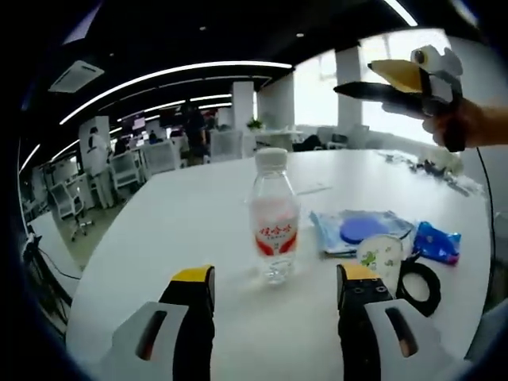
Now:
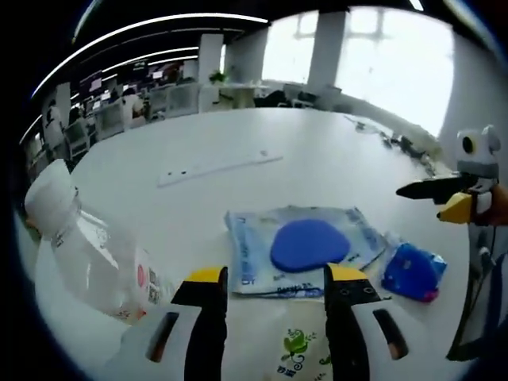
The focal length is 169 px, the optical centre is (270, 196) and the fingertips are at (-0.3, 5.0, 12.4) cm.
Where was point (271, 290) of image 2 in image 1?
[345, 251]
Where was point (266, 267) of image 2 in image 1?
[339, 241]
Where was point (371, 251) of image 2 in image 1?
[402, 231]
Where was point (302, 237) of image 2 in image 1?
[357, 226]
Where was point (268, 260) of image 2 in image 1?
[340, 238]
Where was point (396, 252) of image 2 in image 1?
[418, 229]
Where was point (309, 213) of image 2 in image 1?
[360, 214]
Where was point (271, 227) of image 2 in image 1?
[337, 222]
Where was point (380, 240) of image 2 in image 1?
[407, 225]
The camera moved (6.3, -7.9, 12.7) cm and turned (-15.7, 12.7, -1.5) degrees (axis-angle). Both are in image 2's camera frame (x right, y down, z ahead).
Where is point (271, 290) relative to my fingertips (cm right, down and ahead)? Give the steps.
Same point in image 1: (345, 251)
Lens distortion: significant, but it mostly cancels in the depth
Corrected for the turn = (345, 251) rotated by (15.7, -12.7, 1.5) degrees = (300, 202)
Disparity in y = 202 − 290 = -88 px
Pixels from centre = 202 − 196 = 6 px
Depth = (focal length × move down − pixels from centre × move ahead) ÷ disparity = (169 × (-7.9) − 6 × 12.7) ÷ (-88) = (-1335.1 − 76.2) ÷ (-88) = -1411.3 ÷ (-88) = 16.0 cm
Right of the camera ≈ 0.1 cm
Down from the camera ≈ 10.1 cm
Offset = (right, down, depth) − fingertips = (0.1, 10.1, 16.0) − (-0.3, 5.0, 12.4) = (0.4, 5.1, 3.6) cm
Between the fingers? no
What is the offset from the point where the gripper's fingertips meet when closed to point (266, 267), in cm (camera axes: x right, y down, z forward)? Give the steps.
Same point in image 1: (339, 241)
Lens distortion: small
Corrected for the turn = (339, 241) rotated by (15.7, -12.7, 1.5) degrees = (296, 193)
Disparity in y = 193 − 267 = -74 px
Pixels from centre = 193 − 196 = -3 px
Depth = (focal length × move down − pixels from centre × move ahead) ÷ disparity = (169 × (-7.9) − (-3) × 12.7) ÷ (-74) = (-1335.1 − (-38.1)) ÷ (-74) = -1297 ÷ (-74) = 17.5 cm
Right of the camera ≈ -0.5 cm
Down from the camera ≈ 8.0 cm
Offset = (right, down, depth) − fingertips = (-0.5, 8.0, 17.5) − (-0.3, 5.0, 12.4) = (-0.2, 3.0, 5.1) cm
Between the fingers? no
